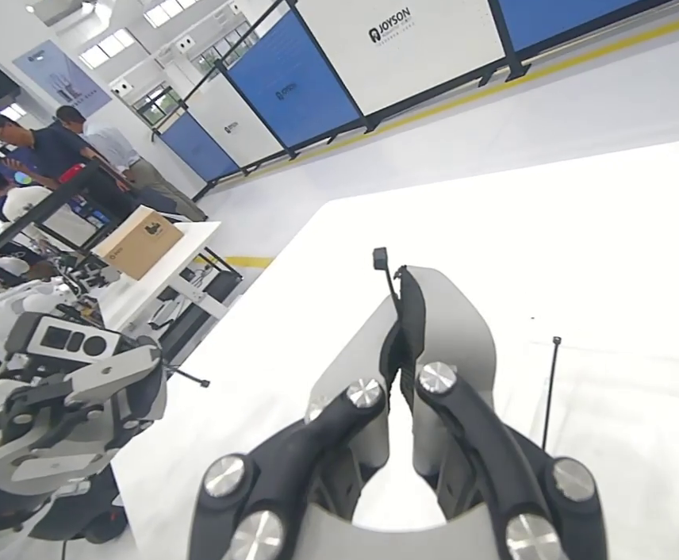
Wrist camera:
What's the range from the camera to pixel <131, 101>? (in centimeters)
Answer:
Its depth is about 503.5cm.
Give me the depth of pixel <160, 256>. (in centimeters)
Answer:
It's 177.4cm away.
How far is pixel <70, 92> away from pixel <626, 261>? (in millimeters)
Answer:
Close to 5331mm.
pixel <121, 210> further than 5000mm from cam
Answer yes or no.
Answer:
No
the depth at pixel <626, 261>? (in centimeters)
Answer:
Estimated at 24.9cm.
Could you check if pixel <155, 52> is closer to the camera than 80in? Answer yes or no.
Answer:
No
